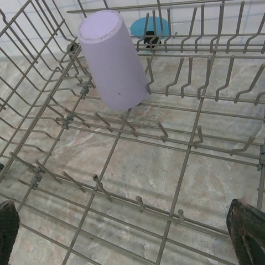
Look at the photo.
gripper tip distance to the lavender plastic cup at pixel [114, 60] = 22.1 centimetres
